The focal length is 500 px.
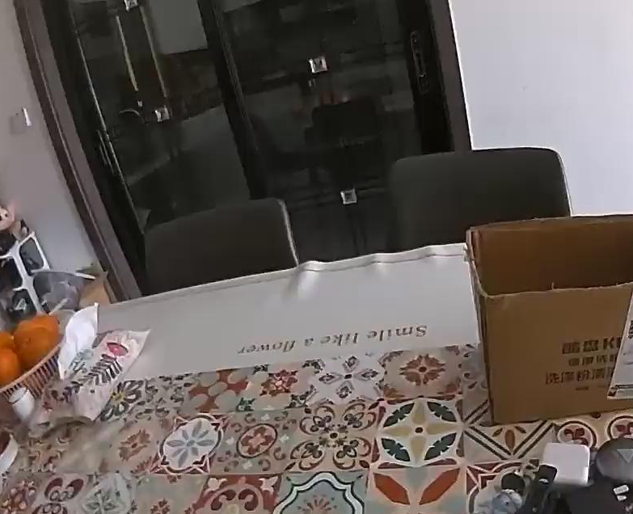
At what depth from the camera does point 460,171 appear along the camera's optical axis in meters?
0.985

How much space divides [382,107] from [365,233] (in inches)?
19.30

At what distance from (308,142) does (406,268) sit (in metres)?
1.097

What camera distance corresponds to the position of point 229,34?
1.667 meters

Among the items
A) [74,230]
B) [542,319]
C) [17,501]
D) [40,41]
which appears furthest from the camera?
[74,230]

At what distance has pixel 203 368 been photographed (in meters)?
0.700

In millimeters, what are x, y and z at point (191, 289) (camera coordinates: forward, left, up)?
(982, 252, -57)

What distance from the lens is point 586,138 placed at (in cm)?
144.8

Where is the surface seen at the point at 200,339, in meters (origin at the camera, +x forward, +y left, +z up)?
(0.780, 0.189, -0.126)

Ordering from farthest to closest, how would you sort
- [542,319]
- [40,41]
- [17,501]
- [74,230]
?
[74,230] > [40,41] > [17,501] > [542,319]

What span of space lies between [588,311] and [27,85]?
7.151 ft

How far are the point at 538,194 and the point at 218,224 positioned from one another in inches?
25.61

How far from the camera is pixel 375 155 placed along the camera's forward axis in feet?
5.777

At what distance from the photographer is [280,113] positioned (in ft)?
5.799

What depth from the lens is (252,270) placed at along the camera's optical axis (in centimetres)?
99.8

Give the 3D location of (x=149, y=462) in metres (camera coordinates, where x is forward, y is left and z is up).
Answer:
(0.544, 0.212, -0.235)

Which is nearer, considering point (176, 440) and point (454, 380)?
point (454, 380)

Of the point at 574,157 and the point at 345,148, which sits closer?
the point at 574,157

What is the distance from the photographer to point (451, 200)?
99.1 centimetres

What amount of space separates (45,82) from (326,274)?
1.658m

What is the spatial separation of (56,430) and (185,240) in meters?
0.498

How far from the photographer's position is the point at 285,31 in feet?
5.355

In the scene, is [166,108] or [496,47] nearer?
[496,47]
